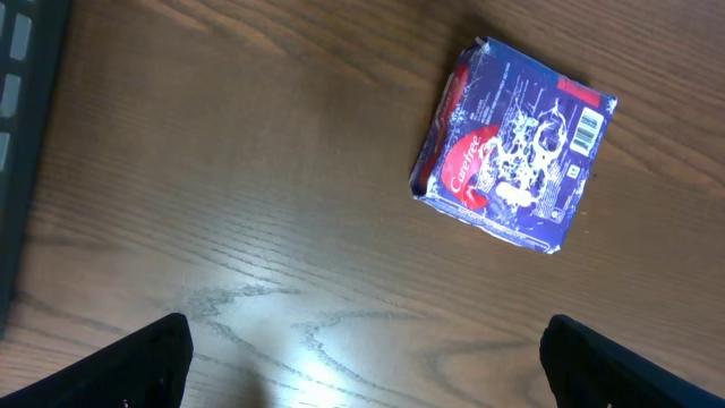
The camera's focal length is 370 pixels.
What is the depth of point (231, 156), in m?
0.295
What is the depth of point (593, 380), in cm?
7.4
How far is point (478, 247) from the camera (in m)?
0.329
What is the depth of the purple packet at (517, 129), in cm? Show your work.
Real span ≈ 12.4 cm
Endpoints: (480, 226), (543, 66)
Span in pixels = √((543 - 480)² + (226 - 66)²) = 172 px
Distance = focal length · real span / span in pixels = 370 · 12.4 / 172 = 26.7 cm
